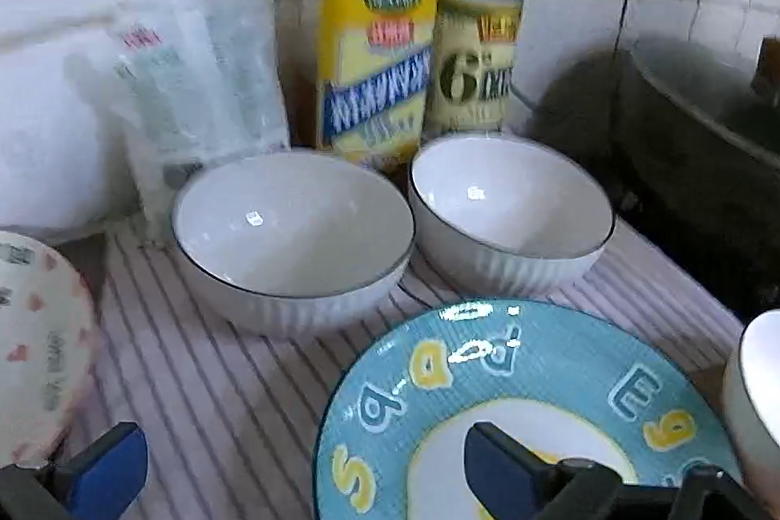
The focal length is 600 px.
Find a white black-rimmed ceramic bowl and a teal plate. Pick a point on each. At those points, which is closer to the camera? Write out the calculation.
White black-rimmed ceramic bowl: at (290, 243), depth ≈ 34.4 cm
Teal plate: at (571, 384), depth ≈ 28.5 cm
Compare the depths: 28.5 < 34.4
Closer: teal plate
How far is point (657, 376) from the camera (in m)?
0.274
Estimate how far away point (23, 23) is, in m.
0.276
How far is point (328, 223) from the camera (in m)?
0.342
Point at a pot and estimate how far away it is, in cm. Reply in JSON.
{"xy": [744, 157], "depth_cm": 31.2}
